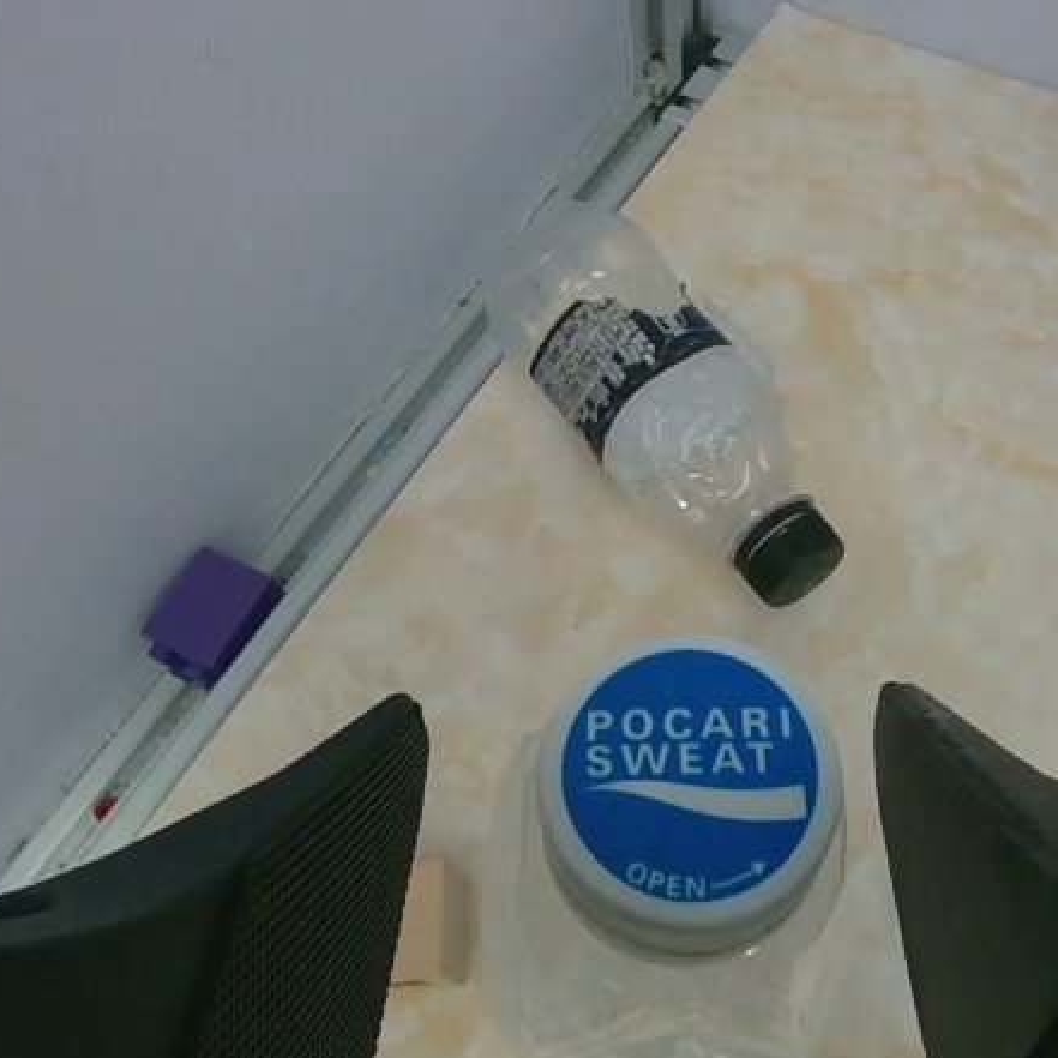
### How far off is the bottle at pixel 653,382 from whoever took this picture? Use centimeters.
approx. 31.3 cm

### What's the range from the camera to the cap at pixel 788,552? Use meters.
approx. 0.306 m

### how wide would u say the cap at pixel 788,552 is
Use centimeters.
approx. 2.9 cm

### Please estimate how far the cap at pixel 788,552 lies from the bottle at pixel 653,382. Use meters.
approx. 0.065 m

